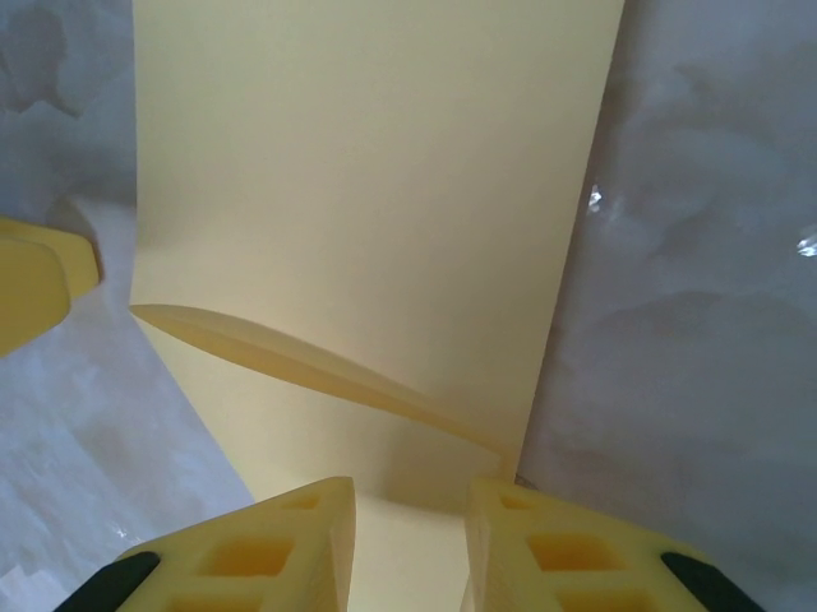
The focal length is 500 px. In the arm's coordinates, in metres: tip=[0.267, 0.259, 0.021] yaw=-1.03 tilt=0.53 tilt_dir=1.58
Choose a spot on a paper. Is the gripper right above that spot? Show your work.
Paper: at (361, 166)
Going straight down, the gripper lands at: (439, 470)
Gap right in the picture ≈ -0.016 m
Gap up in the picture ≈ 0.061 m
Picture right, in the arm's axes = (cos(yaw), sin(yaw)) = (cos(-1.03), sin(-1.03)) = (0.515, -0.857)
Picture up, in the arm's axes = (-sin(yaw), cos(yaw)) = (0.857, 0.515)
Move = gap right × picture right + gap up × picture up = -0.016 × (0.515, -0.857) + 0.061 × (0.857, 0.515) = (0.044, 0.045) m
New position = tip + move = (0.267, 0.259) + (0.044, 0.045) = (0.311, 0.304) m
Distance to move = √(0.044² + 0.045²) = 0.063 m
Lined up (within 0.02 m)? 0.063 ≥ 0.02, so no
